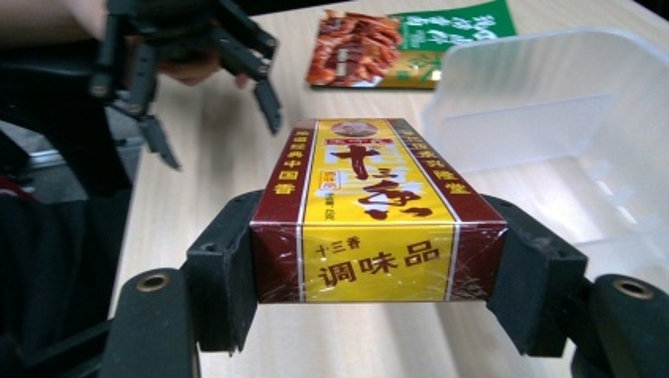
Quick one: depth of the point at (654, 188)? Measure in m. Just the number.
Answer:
0.228
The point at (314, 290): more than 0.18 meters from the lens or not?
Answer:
no
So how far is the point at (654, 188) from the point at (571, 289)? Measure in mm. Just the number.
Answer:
233
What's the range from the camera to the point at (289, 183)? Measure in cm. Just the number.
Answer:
9.8
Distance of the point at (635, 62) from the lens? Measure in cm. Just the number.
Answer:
22.6
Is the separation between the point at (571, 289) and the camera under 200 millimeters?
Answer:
yes
